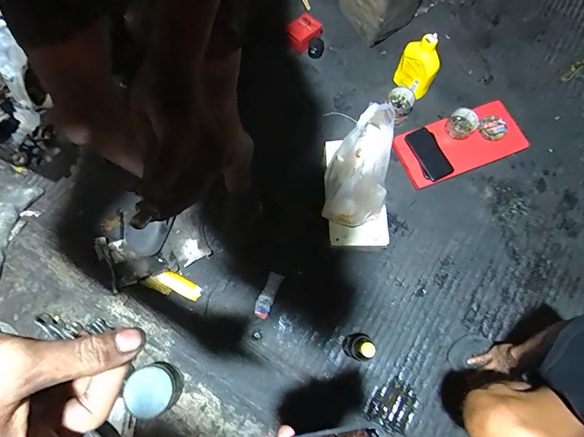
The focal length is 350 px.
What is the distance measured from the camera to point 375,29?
44.72 inches

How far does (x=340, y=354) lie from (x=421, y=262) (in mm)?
333

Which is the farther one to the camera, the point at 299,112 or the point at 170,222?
the point at 299,112

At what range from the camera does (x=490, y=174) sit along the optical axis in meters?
1.01

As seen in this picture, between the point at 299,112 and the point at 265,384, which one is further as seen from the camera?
the point at 299,112

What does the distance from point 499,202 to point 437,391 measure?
1.790ft

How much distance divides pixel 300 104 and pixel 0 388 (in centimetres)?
107.7

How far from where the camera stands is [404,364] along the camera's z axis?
88.2cm

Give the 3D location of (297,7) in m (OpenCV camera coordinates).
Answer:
(0.020, -0.766, 1.264)

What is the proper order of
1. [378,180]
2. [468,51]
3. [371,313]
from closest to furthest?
[378,180] < [371,313] < [468,51]

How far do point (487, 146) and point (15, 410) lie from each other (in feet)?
3.71

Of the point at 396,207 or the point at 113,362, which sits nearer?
the point at 113,362

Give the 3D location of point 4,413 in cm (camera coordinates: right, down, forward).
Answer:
(-13.5, 9.2, 16.4)

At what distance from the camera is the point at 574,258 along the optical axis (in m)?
0.97

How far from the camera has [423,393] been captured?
86.6 cm

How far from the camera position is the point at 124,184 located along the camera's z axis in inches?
40.72

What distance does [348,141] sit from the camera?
87.8 cm

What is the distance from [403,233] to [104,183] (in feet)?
2.90

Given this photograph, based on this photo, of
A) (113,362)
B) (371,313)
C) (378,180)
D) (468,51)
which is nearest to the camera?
(113,362)

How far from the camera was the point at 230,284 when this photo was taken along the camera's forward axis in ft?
3.14

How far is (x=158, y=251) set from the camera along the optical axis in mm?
971

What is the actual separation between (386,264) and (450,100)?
1.848ft

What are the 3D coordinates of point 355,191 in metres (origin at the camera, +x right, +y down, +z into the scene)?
(0.151, -0.064, 0.831)
